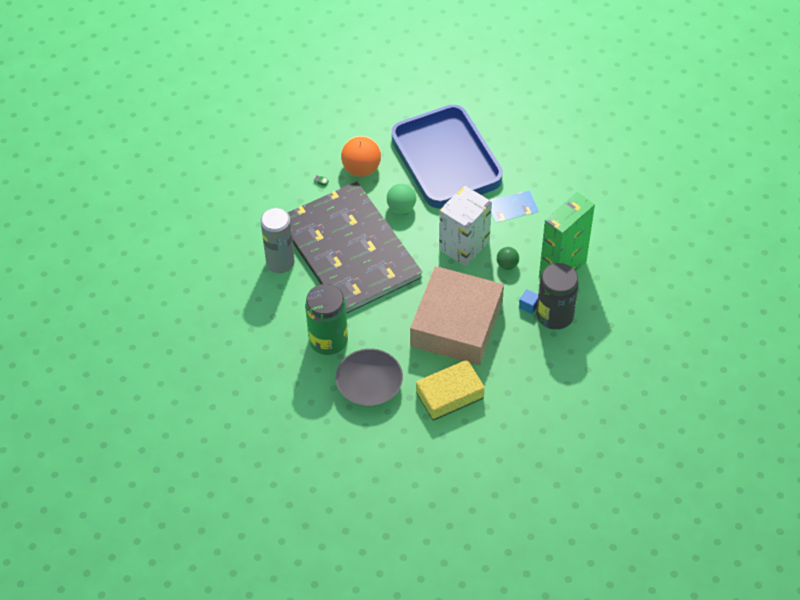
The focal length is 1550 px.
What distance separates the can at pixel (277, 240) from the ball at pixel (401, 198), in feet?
0.9 ft

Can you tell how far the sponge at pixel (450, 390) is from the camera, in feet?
8.7 ft

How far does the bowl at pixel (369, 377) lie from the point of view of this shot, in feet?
8.9 ft

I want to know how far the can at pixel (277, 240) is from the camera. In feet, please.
9.1 ft

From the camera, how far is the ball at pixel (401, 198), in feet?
9.5 ft

